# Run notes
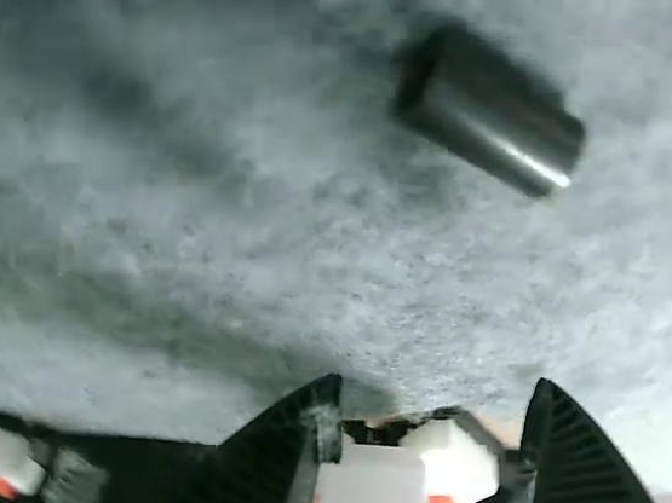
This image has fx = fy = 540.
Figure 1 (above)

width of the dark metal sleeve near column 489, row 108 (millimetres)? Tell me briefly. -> Looks like 21 mm.
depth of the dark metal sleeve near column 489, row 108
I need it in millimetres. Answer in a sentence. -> Its depth is about 97 mm.
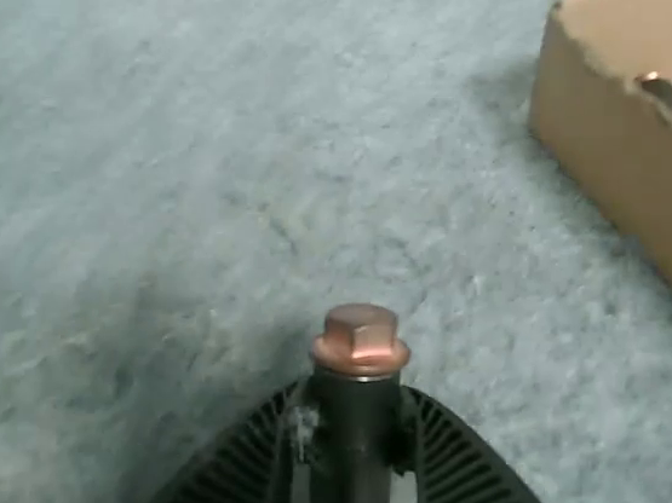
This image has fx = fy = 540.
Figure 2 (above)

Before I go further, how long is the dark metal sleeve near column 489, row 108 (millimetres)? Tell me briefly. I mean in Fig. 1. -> Roughly 38 mm.
